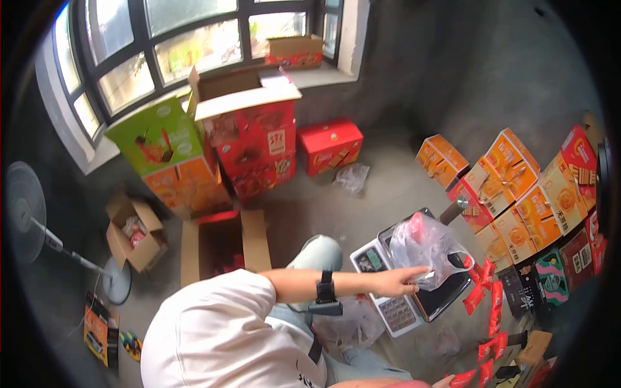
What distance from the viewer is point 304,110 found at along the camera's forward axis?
132.1cm

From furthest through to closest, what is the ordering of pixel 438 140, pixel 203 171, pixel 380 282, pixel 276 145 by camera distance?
1. pixel 438 140
2. pixel 276 145
3. pixel 203 171
4. pixel 380 282

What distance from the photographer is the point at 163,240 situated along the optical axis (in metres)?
0.94

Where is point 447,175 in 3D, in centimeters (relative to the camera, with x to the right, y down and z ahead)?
(107.2, -10.8, 127.3)

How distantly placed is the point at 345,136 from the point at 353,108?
286mm

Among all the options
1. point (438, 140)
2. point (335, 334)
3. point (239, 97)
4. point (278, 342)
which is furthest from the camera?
point (438, 140)

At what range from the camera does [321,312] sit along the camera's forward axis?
37.0cm

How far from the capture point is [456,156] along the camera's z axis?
1.30 m

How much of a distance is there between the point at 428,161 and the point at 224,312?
5.531 feet

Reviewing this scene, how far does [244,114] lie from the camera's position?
78.2cm

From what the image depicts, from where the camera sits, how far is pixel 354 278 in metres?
0.37

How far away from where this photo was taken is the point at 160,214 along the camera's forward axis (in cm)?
103.5

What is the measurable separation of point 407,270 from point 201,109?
33.20 inches

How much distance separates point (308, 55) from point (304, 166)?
34.91 inches

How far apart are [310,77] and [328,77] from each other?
5.42 inches

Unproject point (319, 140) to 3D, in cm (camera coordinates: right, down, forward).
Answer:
(6.9, -31.5, 127.0)

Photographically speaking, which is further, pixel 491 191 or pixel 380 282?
pixel 491 191

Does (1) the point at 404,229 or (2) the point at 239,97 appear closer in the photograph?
(1) the point at 404,229

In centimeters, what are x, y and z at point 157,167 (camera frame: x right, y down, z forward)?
(-75.0, -10.6, 76.8)

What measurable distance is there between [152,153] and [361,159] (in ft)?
4.69

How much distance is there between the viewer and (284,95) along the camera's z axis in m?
0.71

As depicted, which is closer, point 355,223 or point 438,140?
point 355,223

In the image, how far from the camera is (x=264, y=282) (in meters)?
0.35
